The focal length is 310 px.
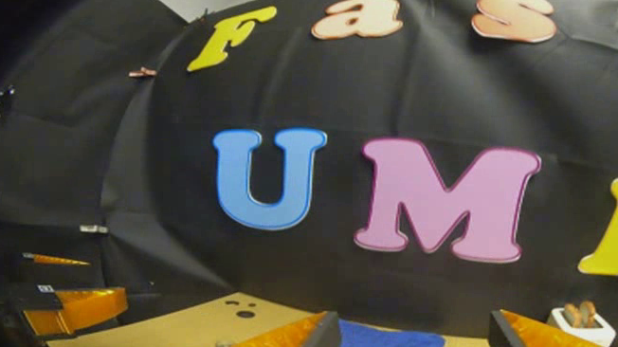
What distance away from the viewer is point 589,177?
0.430 metres

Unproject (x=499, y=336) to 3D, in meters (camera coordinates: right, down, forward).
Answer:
(0.077, 0.081, 0.093)

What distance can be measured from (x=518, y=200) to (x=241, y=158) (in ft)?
2.270

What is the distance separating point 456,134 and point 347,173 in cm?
26.9

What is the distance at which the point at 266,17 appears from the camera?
0.861m

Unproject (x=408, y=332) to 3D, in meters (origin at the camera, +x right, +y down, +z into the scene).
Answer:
(0.235, 0.476, 0.662)

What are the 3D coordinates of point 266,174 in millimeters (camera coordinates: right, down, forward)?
(-111, 2, 786)

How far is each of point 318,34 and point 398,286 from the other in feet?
2.545

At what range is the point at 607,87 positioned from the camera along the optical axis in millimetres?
403

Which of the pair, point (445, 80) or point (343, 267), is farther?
point (343, 267)

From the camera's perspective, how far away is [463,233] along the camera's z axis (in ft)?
1.886

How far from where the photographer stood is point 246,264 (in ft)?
2.814

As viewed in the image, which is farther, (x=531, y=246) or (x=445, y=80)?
(x=445, y=80)

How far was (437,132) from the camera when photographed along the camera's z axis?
61.2 centimetres

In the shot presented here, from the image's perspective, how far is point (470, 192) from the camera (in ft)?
1.853

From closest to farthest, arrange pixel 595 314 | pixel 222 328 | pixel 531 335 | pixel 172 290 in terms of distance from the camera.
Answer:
pixel 531 335 < pixel 595 314 < pixel 222 328 < pixel 172 290

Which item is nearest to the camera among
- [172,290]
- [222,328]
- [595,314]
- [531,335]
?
[531,335]

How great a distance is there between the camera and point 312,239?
2.464 ft

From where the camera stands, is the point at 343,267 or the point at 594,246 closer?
the point at 594,246

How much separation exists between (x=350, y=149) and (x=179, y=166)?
612 millimetres

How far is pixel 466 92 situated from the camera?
579mm

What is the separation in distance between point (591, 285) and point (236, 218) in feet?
3.092

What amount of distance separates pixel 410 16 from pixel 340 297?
2.772ft
